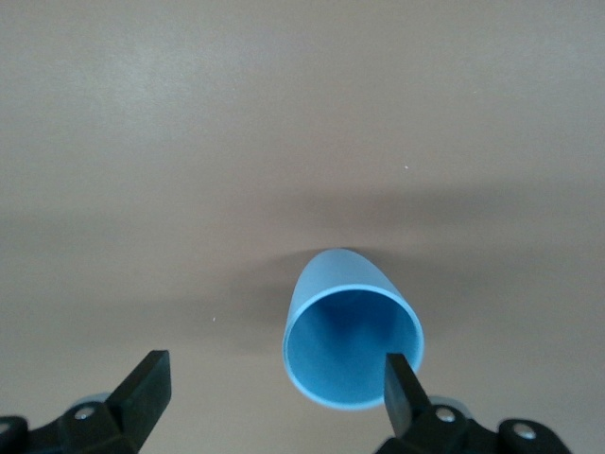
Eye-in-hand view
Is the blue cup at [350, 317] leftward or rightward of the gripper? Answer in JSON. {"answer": "right"}
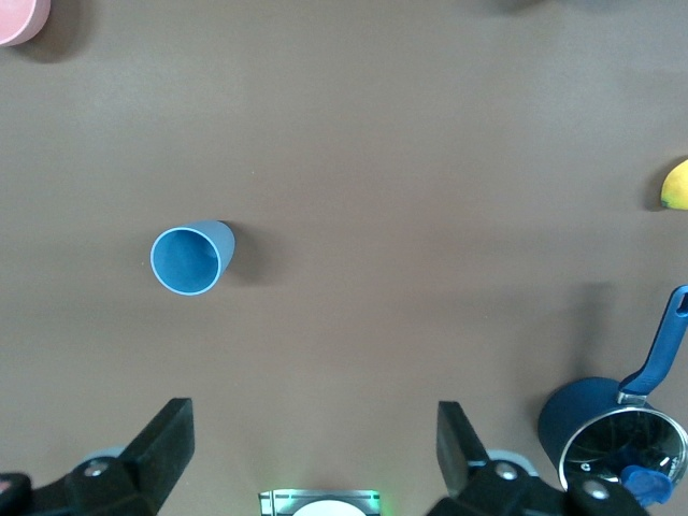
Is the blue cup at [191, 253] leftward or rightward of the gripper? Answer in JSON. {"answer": "left"}
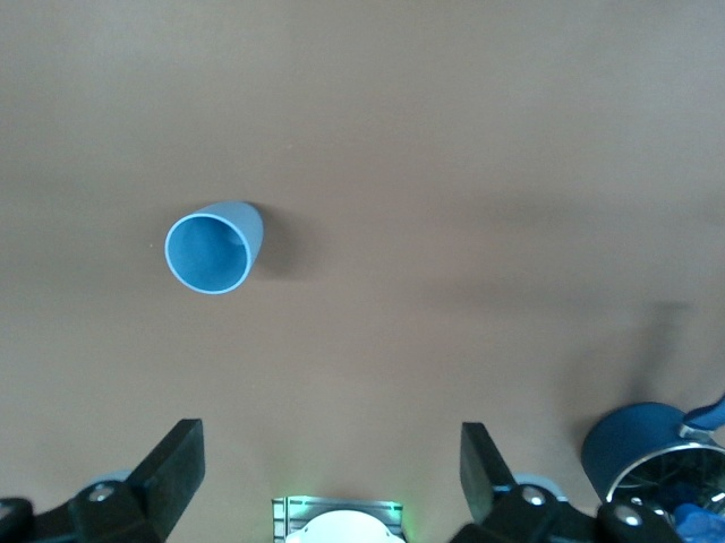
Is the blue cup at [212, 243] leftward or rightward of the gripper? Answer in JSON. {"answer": "left"}
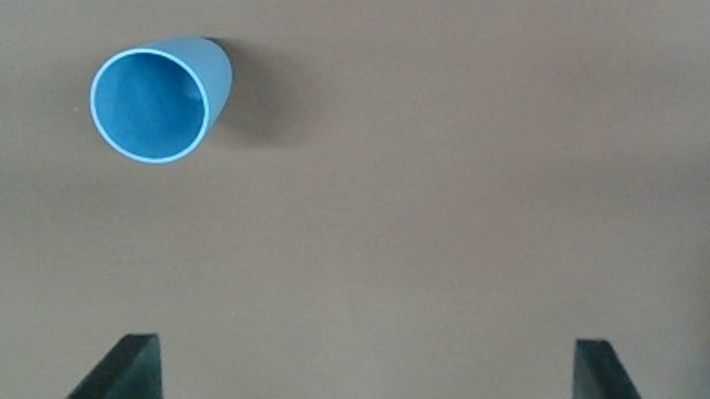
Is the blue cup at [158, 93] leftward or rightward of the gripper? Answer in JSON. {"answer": "left"}
